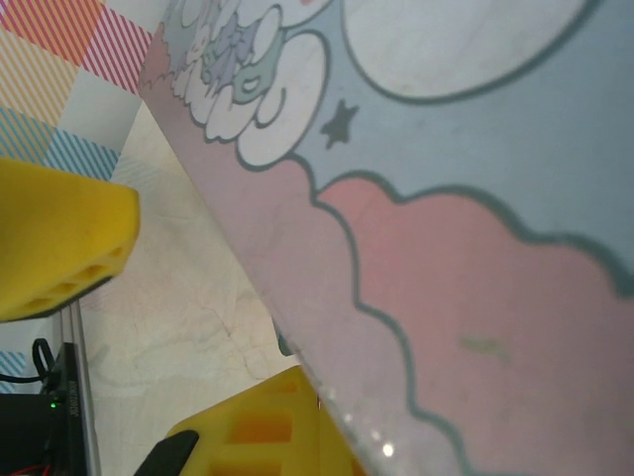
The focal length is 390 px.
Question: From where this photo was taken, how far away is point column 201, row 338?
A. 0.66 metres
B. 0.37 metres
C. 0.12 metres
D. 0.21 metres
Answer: D.

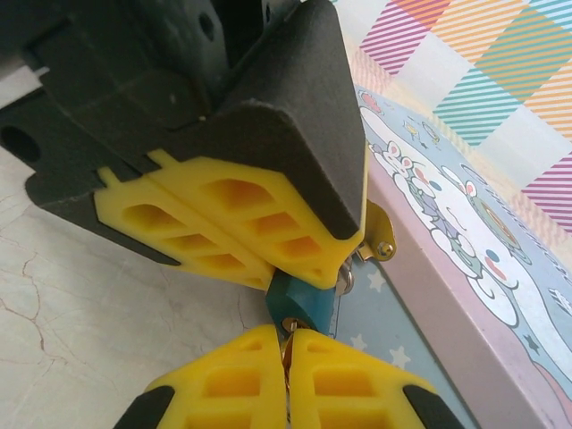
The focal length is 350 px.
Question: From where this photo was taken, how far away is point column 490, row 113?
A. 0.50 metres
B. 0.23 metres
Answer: A.

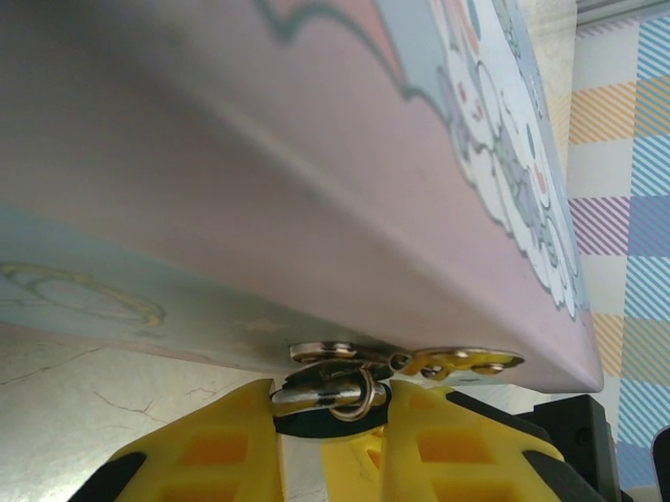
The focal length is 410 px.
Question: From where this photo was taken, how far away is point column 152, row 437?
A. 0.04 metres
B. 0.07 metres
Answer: B.

